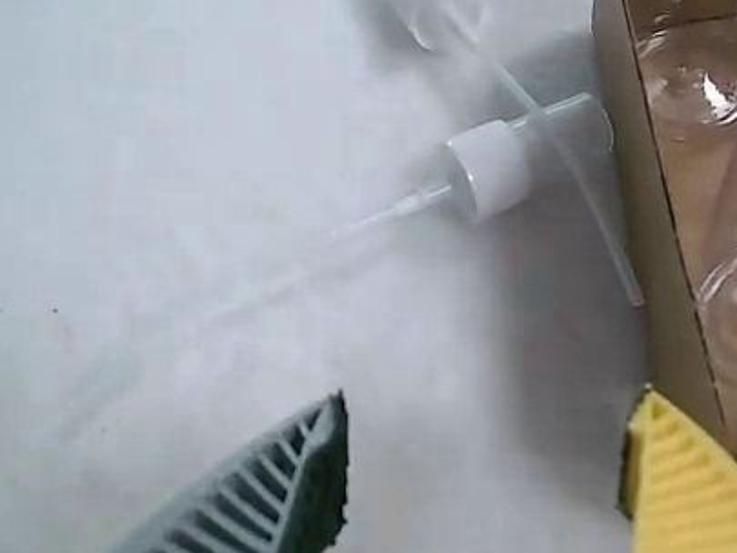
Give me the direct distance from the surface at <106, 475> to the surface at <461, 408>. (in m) Looks like 0.072 meters.
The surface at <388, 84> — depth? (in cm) I'd estimate 19.7 centimeters.
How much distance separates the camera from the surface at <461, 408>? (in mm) Its depth is about 164 millimeters.
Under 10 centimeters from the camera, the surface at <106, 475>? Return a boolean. False
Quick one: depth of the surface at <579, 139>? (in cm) Looks like 17.2 centimeters.
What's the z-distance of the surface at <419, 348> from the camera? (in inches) I'd say 6.7 inches.
